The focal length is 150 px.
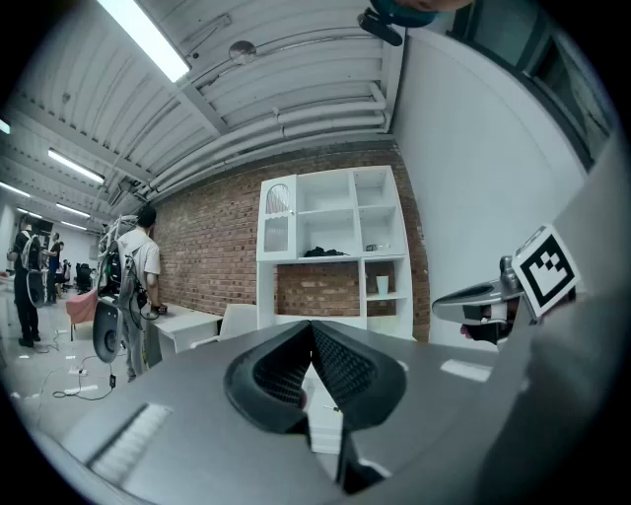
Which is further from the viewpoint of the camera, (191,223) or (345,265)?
(191,223)

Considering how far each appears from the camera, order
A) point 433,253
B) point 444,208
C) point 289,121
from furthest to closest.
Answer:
point 289,121 → point 433,253 → point 444,208

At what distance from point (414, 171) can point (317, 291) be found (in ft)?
4.733

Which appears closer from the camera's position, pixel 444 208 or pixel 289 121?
pixel 444 208

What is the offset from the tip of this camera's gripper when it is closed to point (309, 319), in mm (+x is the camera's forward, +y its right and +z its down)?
(1029, -53, 498)

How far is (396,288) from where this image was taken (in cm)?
100.6

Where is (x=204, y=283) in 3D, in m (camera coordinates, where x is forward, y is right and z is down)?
(1.489, -1.286, 0.382)

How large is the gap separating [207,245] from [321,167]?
5.256 ft

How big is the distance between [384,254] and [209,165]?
2340mm

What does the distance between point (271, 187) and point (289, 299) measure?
956mm

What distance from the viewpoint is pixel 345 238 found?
1192 mm

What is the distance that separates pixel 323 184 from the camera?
1.206 metres

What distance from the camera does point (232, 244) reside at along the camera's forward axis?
4.903 feet

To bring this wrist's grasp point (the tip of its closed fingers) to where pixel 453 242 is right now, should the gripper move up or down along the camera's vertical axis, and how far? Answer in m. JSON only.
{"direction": "up", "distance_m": 0.113}

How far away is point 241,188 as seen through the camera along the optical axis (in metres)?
1.619

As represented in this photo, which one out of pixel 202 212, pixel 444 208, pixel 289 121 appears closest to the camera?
pixel 444 208

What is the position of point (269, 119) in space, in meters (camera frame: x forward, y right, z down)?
(1.130, -0.435, -1.271)

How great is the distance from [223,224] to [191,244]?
60.2 centimetres

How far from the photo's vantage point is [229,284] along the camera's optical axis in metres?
1.418

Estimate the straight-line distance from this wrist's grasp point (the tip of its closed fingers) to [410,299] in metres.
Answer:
0.929

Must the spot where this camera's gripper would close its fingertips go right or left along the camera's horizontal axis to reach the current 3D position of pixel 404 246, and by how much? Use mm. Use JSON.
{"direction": "right", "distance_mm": 557}

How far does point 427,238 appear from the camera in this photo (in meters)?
1.109

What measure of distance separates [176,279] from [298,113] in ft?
8.124

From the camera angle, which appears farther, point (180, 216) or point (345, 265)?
point (180, 216)

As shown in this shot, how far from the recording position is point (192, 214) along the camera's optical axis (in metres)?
1.738

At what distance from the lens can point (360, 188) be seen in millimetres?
1239

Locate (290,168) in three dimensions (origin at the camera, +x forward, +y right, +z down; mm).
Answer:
(1532, -273, -930)
